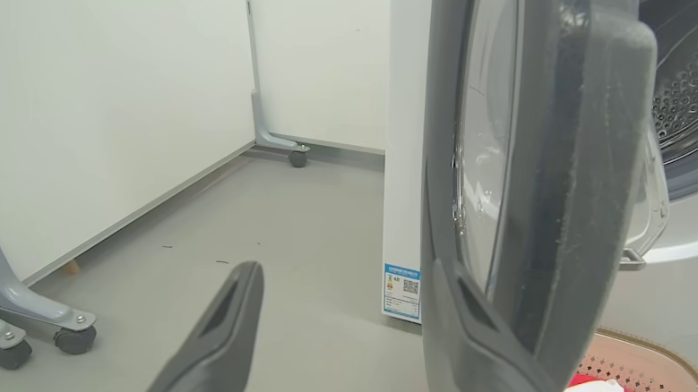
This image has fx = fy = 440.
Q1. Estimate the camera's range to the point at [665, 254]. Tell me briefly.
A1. Estimated at 20.5 in.

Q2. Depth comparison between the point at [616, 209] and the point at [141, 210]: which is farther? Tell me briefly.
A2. The point at [141, 210] is the more distant one.

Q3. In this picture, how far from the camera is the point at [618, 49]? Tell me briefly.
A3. 4.1 in or so.

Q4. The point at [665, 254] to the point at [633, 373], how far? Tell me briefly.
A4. Just about 5.9 in.

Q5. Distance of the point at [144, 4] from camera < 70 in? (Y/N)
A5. Y

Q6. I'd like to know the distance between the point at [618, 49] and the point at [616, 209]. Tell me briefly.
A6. I'd say 1.5 in.

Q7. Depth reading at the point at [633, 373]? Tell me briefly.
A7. Roughly 20.4 in from the viewpoint.

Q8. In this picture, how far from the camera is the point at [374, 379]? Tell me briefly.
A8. Its depth is about 23.8 in.

